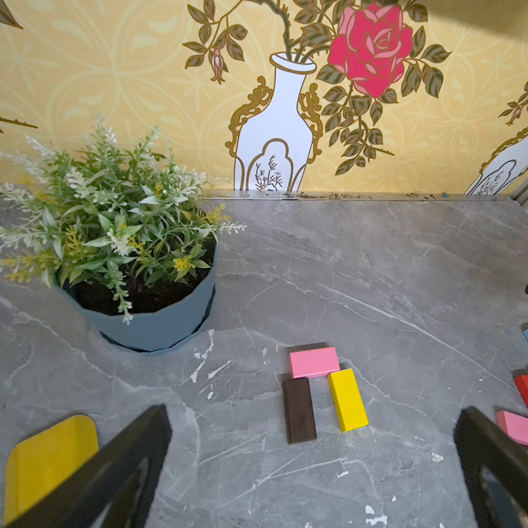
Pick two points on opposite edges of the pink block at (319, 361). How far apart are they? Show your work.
Physical span ≈ 6.1 cm
Endpoints: (290, 366), (338, 358)
Span in pixels = √((338 - 290)² + (366 - 358)²) = 49 px
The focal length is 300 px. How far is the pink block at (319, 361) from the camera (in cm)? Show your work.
Depth = focal length · physical span / span in pixels = 300 · 6.1 / 49 = 37.3 cm
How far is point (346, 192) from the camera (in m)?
0.611
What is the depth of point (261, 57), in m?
0.384
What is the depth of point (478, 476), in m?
0.084
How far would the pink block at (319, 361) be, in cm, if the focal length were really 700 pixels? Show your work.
Depth = focal length · physical span / span in pixels = 700 · 6.1 / 49 = 87.1 cm
